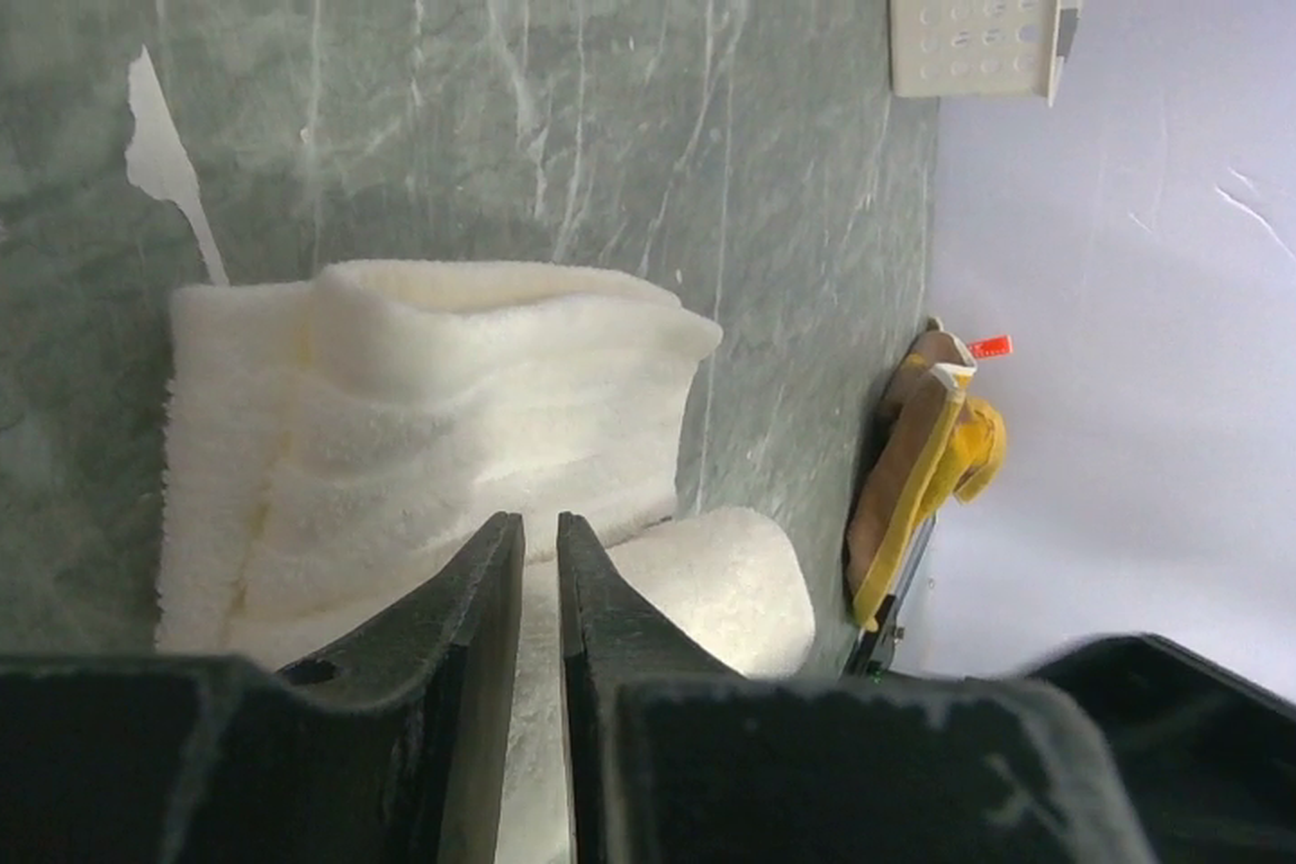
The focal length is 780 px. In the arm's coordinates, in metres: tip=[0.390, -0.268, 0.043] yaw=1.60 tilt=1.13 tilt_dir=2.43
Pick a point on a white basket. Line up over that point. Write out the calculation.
White basket: at (976, 45)
Spot straight below the gripper: (398, 500)
Error right in the image: about 0.369 m
Error up in the image: about 0.186 m
Image right, in the arm's axes = (cos(yaw), sin(yaw)) = (cos(1.60), sin(1.60)) = (-0.029, 1.000)
Image up, in the arm's axes = (-sin(yaw), cos(yaw)) = (-1.000, -0.029)
Move = error right * image right + error up * image up = 0.369 * (-0.029, 1.000) + 0.186 * (-1.000, -0.029) = (-0.197, 0.364) m
New position = tip + move = (0.390, -0.268) + (-0.197, 0.364) = (0.193, 0.096) m
Distance to move = sqrt((-0.197)^2 + 0.364^2) = 0.414 m
Already lined up (within 0.02 m)? 0.414 >= 0.02, so no
